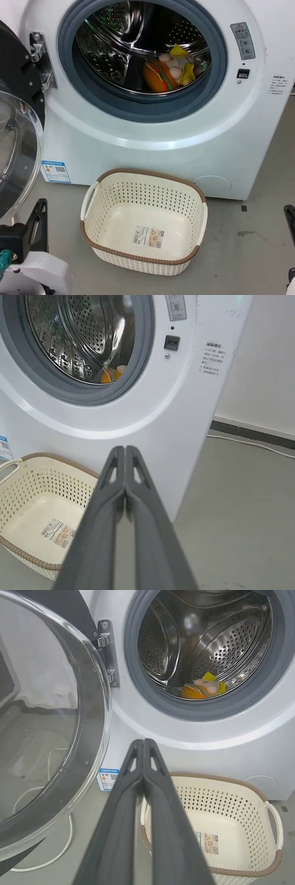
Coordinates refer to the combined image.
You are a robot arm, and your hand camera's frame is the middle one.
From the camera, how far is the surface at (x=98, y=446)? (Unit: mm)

Its depth is about 549 mm.

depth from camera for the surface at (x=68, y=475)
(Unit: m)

It's about 0.620 m away.

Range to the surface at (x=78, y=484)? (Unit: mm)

623 mm from the camera.

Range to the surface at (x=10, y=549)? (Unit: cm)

It's roughly 40.5 cm from the lens.

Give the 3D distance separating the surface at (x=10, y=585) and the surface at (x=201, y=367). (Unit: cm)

It's about 60.4 cm.

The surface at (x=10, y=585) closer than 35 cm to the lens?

No.

